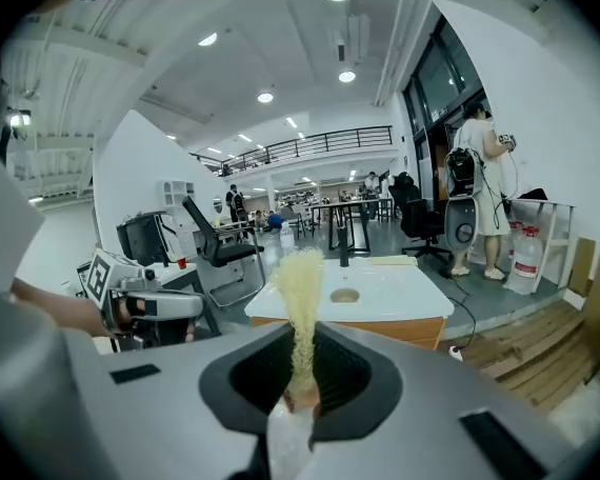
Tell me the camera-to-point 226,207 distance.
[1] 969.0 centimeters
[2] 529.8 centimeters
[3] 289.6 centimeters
[2] 529.8 centimeters
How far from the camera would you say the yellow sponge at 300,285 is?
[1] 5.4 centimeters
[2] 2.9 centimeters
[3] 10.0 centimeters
[3] 10.0 centimeters
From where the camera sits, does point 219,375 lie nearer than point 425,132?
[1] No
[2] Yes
[2] Yes
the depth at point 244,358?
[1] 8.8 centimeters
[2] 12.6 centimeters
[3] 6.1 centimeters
[3] 6.1 centimeters
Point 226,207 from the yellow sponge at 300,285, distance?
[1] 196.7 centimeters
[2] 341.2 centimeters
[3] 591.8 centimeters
[3] 591.8 centimeters
